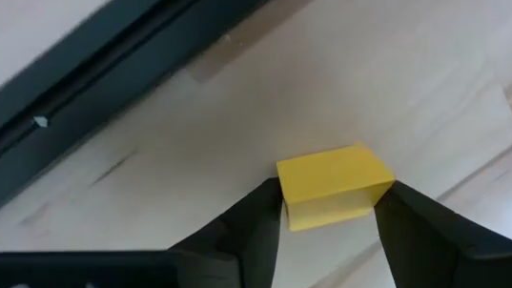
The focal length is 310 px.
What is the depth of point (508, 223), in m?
0.12
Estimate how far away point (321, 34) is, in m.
0.09
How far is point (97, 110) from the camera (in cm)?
7.8
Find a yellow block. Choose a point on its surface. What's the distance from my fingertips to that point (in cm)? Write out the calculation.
Where the fingertips would meet: at (324, 190), depth ≈ 11.0 cm
Yellow block: at (332, 184), depth ≈ 8.9 cm
Forward = object depth − fingertip depth = 8.9 − 11.0 = -2.1 cm
Right of the fingertips ≈ 0.0 cm
Down from the fingertips ≈ -0.5 cm
Straight-line distance = √(forward² + right² + down²) = √((-2.1)² + 0.0² + (-0.5)²) = 2.2 cm
